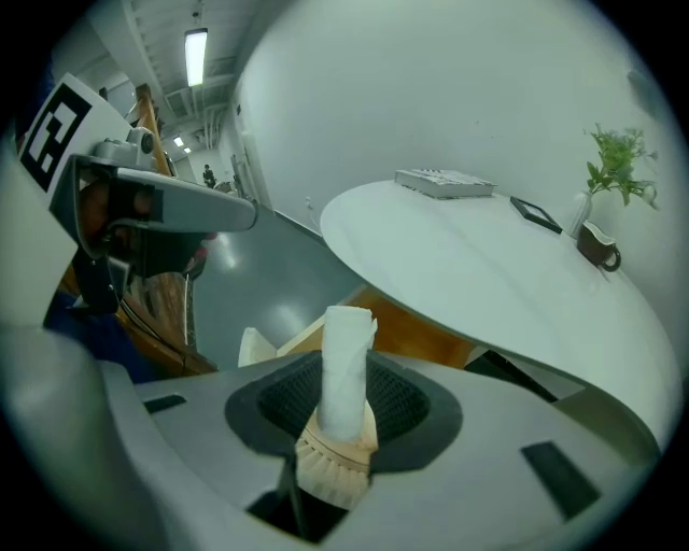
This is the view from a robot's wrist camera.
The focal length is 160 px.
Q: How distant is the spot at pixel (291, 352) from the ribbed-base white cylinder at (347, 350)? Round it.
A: 17 centimetres
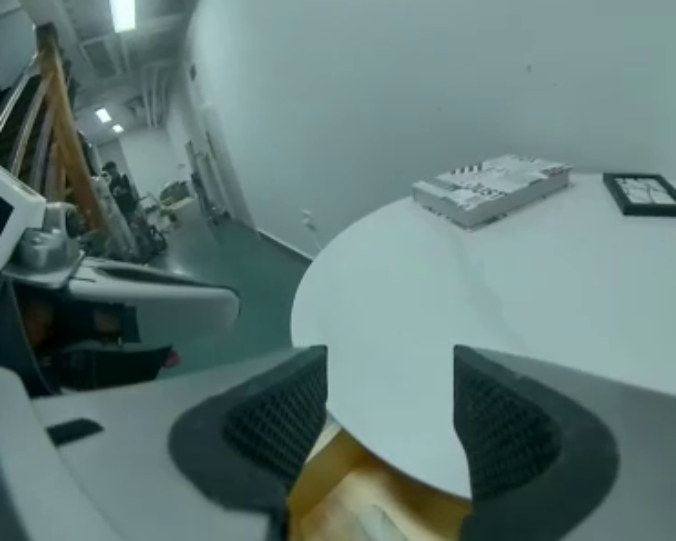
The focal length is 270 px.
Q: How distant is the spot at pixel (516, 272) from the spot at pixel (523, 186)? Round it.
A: 17 centimetres
